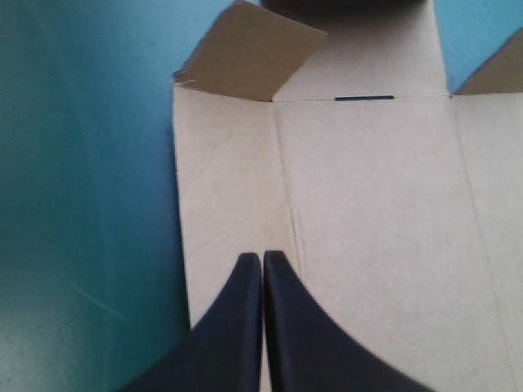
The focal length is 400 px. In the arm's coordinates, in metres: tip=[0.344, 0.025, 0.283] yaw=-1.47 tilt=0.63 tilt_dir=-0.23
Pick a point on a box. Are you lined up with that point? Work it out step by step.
Box: pixel (368, 220)
Spot straight below the gripper: (201, 275)
Error right in the image ≈ 0.147 m
Error up in the image ≈ 0.042 m
Image right, in the arm's axes = (cos(yaw), sin(yaw)) = (cos(-1.47), sin(-1.47)) = (0.101, -0.995)
Image up, in the arm's axes = (-sin(yaw), cos(yaw)) = (0.995, 0.101)
Move = error right × image right + error up × image up = 0.147 × (0.101, -0.995) + 0.042 × (0.995, 0.101) = (0.057, -0.142) m
New position = tip + move = (0.344, 0.025) + (0.057, -0.142) = (0.401, -0.117) m
Length of the move = √(0.057² + (-0.142)²) = 0.153 m
Lined up (within 0.02 m)? 0.153 ≥ 0.02, so no
